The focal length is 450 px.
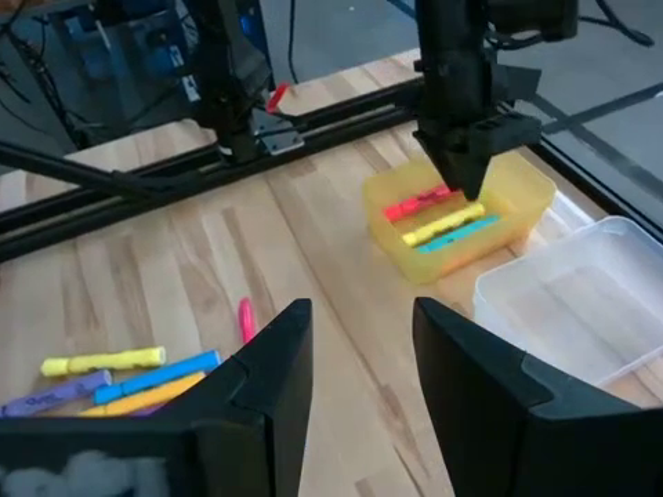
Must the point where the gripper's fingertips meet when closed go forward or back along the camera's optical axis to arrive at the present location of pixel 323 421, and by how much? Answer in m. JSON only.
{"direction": "forward", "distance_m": 0.298}

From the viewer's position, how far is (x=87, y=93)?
88.79 inches

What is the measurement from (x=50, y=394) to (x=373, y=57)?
2.457 m

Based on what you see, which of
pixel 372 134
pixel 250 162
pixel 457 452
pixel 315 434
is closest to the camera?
pixel 457 452

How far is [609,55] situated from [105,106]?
102.01 inches

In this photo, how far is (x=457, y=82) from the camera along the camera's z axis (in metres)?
0.397

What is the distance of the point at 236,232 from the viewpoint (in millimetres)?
564

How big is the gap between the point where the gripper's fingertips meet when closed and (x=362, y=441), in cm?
32.1

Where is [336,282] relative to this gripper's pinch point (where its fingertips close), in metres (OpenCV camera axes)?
(-0.005, 0.020, 0.395)

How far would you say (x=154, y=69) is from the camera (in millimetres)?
2354

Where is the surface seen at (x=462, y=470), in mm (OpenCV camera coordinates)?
(25, 42, 86)

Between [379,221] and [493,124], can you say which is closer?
[493,124]

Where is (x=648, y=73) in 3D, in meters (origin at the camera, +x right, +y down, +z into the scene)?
(1.581, -0.871, 2.232)

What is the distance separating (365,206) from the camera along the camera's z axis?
0.523 m

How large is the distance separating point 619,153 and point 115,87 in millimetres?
2369

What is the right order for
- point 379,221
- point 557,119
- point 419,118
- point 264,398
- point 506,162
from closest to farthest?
point 264,398 → point 419,118 → point 379,221 → point 506,162 → point 557,119

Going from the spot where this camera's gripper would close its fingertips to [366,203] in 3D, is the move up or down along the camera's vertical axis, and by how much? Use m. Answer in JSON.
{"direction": "up", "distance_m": 0.069}

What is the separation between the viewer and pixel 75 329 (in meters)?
0.488

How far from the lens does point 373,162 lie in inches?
24.78

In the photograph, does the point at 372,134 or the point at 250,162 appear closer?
the point at 250,162

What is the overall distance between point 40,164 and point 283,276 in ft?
0.976

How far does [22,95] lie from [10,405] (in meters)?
1.363

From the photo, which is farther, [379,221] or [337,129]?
[337,129]

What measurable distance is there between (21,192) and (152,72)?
1.953m

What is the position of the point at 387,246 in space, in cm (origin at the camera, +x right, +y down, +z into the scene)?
(6.3, -0.2, 50.9)

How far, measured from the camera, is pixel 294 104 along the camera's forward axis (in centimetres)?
73.6

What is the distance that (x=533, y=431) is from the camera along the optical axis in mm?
61
